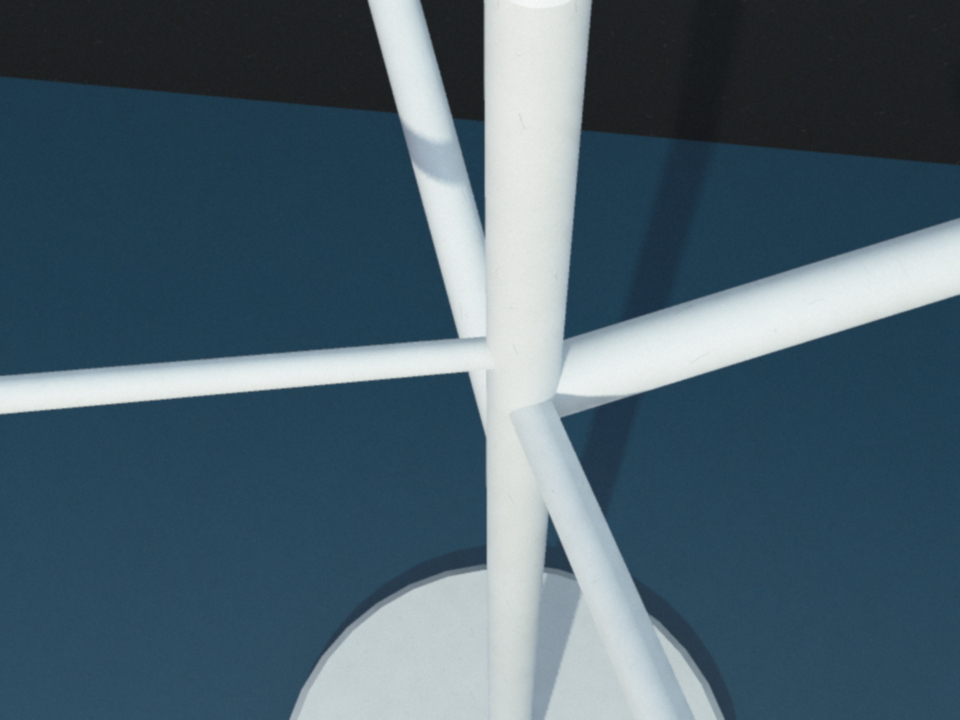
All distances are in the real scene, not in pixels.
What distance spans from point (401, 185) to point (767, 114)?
140 mm

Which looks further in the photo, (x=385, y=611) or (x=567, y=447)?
(x=385, y=611)

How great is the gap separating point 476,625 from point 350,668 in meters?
0.044

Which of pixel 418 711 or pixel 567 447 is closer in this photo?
pixel 567 447

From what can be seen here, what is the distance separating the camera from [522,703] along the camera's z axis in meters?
0.455

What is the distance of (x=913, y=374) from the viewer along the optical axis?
63.7cm

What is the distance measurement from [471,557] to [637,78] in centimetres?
18.6

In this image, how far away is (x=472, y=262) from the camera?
320 mm

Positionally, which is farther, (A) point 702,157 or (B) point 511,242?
(A) point 702,157

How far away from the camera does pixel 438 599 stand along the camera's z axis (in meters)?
0.587

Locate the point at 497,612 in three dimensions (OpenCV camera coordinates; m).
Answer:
(0.004, 0.055, 0.387)

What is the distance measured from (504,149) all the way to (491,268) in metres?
0.034

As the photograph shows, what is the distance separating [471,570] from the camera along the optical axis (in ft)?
1.943

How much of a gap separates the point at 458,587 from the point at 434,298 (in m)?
0.117

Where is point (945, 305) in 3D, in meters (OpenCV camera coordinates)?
(0.171, -0.020, 0.649)

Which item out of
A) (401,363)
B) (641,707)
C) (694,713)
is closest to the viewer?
(641,707)

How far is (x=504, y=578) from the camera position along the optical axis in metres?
0.363

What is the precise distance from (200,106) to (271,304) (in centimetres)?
9.3

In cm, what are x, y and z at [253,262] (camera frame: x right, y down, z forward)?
(-8.4, -3.6, 65.8)

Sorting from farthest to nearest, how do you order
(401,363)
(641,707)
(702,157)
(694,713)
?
(702,157) → (694,713) → (401,363) → (641,707)

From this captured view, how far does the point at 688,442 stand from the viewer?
0.626m

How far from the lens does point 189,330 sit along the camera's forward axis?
646 mm

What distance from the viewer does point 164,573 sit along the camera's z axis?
0.606m
